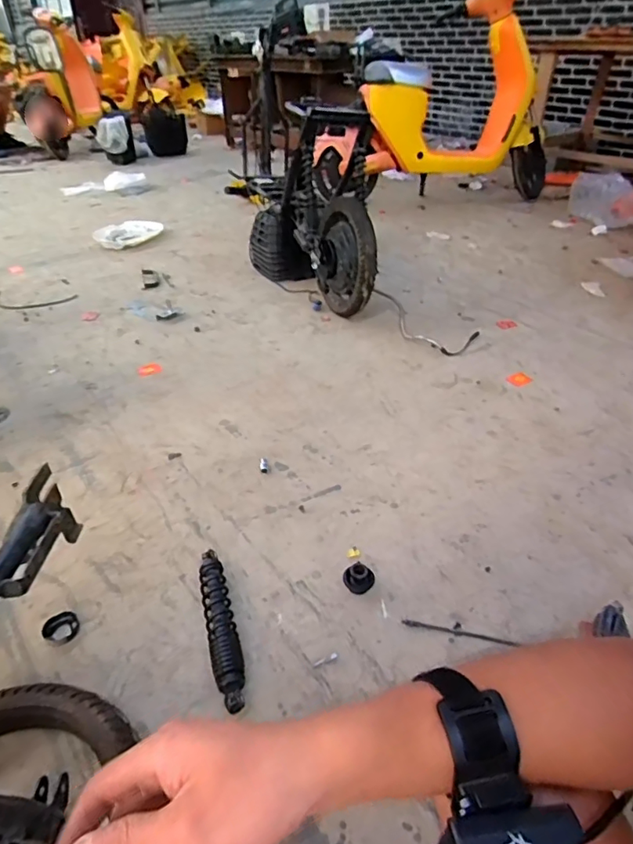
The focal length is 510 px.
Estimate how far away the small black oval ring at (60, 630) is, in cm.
84.3
